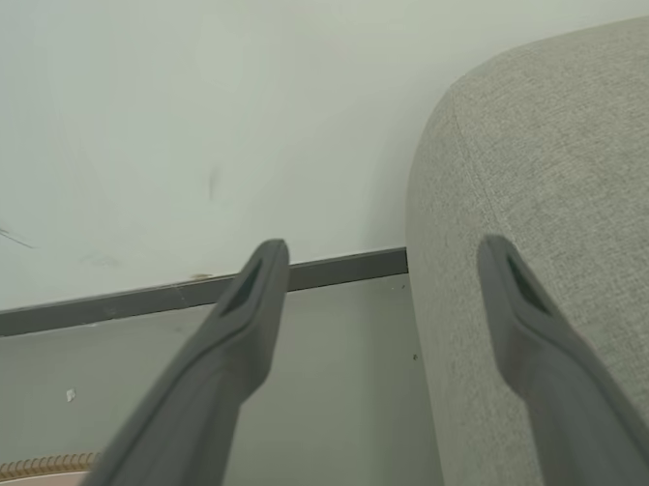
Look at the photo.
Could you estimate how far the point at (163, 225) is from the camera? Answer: The z-distance from the camera to the point at (163, 225) is 0.565 m.
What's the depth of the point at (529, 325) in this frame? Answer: From where the picture was taken, the point at (529, 325) is about 0.077 m away.
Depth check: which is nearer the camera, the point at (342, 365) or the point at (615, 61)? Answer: In this photo, of the point at (342, 365) and the point at (615, 61), the one closer to the camera is the point at (615, 61).
